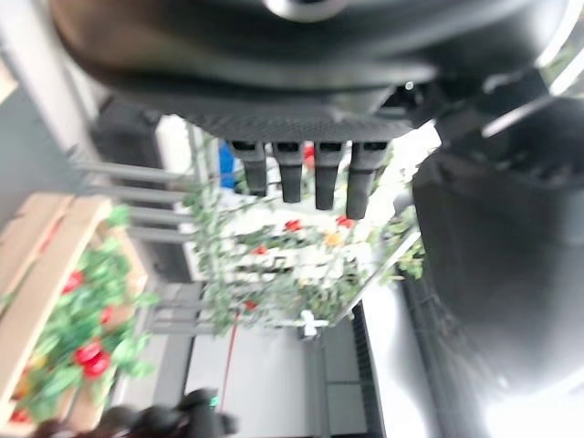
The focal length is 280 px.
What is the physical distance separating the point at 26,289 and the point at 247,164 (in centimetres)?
53.4

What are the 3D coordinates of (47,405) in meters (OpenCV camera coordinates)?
(-0.473, 0.330, 0.491)

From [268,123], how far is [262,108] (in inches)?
0.60

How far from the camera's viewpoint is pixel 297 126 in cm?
7.7

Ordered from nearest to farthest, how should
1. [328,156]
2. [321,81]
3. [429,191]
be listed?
[321,81] → [429,191] → [328,156]

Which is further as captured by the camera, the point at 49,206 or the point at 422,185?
the point at 49,206

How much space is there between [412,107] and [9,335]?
58.7 cm

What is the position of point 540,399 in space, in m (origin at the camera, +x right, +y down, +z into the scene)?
(0.073, 0.054, 0.085)

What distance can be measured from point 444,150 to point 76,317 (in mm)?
764

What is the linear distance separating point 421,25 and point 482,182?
3.6 cm

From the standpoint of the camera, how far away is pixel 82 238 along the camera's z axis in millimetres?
514

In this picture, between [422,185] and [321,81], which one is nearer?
[321,81]

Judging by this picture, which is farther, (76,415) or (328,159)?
(76,415)

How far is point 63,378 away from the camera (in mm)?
511

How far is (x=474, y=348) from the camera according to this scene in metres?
0.083

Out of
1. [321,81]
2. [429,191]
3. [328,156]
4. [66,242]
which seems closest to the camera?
[321,81]

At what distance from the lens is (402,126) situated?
0.075 meters

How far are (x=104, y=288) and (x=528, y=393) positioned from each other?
2.621ft

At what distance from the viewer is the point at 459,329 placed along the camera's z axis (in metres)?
0.084

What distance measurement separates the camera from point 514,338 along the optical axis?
74 mm

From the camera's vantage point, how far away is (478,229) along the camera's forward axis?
0.068 m

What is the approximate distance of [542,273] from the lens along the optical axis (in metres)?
0.061

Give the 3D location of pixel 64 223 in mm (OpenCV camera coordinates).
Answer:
(-460, -5, 523)
